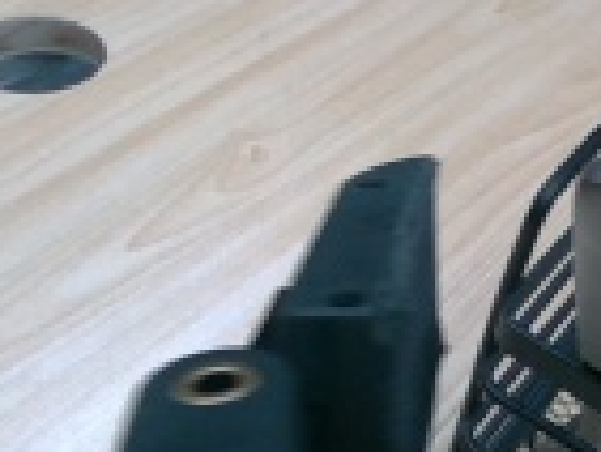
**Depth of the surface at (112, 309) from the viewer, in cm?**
approx. 30.3 cm

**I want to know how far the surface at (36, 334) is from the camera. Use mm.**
approx. 295 mm

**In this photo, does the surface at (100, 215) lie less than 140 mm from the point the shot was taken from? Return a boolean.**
false

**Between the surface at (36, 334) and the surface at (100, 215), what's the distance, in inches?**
approx. 2.0 in

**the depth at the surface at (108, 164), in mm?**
approx. 349 mm

